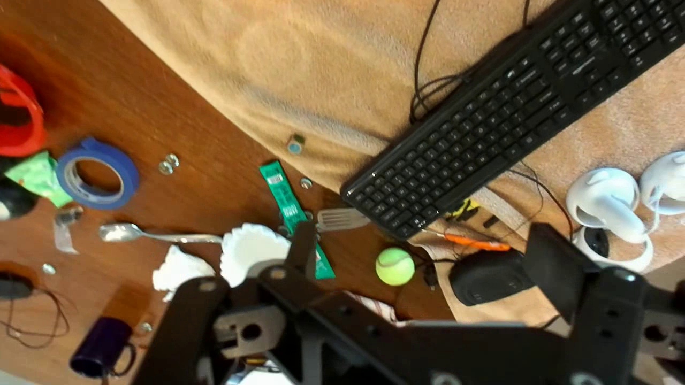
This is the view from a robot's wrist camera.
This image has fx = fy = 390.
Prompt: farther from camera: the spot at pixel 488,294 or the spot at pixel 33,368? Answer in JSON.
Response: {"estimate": "spot at pixel 33,368"}

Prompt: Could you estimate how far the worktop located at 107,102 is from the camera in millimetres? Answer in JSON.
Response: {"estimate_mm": 547}

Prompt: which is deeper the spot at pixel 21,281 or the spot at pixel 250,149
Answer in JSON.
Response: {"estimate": "spot at pixel 21,281"}

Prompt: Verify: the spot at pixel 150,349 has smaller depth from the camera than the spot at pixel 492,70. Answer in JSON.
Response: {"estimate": true}

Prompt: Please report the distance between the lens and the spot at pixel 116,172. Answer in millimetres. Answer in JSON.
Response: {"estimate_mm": 586}

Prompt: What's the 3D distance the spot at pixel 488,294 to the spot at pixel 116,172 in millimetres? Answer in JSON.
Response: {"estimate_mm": 621}

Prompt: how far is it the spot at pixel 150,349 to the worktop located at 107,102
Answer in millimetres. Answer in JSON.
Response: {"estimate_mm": 569}

